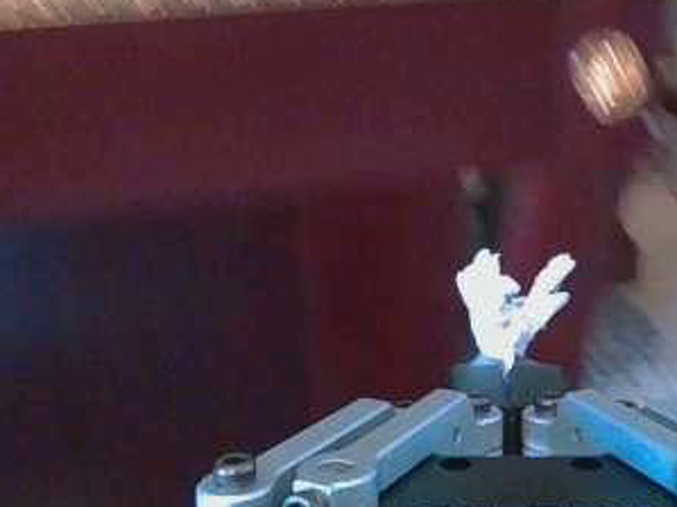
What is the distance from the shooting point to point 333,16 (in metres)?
0.445

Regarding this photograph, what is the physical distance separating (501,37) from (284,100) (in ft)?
0.397

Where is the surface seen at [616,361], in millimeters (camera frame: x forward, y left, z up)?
(1427, -456, -177)

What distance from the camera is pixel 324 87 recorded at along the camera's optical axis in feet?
1.522

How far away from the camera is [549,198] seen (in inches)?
21.33

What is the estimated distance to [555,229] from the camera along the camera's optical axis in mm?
562

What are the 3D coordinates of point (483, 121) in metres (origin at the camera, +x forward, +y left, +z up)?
(0.489, -0.082, 0.075)

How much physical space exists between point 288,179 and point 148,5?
117mm

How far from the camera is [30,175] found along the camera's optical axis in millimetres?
465

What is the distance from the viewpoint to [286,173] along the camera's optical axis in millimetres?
486

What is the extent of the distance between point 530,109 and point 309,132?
126 millimetres

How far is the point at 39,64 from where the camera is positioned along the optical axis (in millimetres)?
437

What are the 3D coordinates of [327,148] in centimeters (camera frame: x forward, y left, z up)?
(48.1, 0.5, 5.7)

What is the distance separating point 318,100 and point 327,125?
15 millimetres

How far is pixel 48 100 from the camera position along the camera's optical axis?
0.447m

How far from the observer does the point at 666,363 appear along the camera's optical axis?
1.407 m
